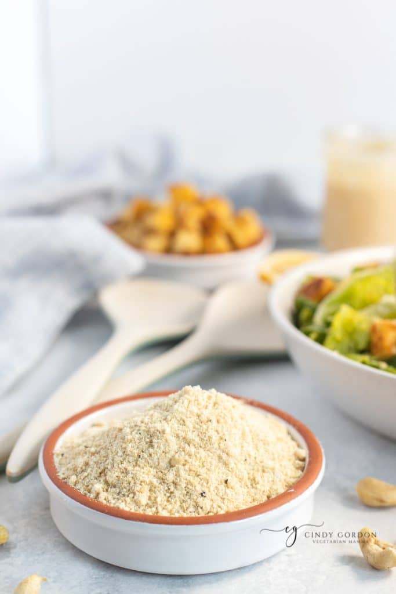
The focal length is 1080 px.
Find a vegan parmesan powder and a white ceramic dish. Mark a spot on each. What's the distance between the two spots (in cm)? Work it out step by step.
Vegan parmesan powder: pixel (184, 457), depth ~ 44.8 cm
White ceramic dish: pixel (177, 532), depth ~ 41.9 cm
Gap across the image ~ 2.5 cm
Depth gap = 44.8 - 41.9 = 2.9 cm
Total distance = sqrt(gap across the image**2 + depth gap**2) = sqrt(2.5**2 + 2.9**2) = 3.8 cm
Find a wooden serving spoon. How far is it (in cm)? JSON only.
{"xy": [130, 333], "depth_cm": 64.9}
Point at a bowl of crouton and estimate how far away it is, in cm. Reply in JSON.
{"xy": [195, 237], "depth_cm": 79.4}
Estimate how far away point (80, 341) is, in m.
0.701
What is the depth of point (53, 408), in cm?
52.1
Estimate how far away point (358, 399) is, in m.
0.513
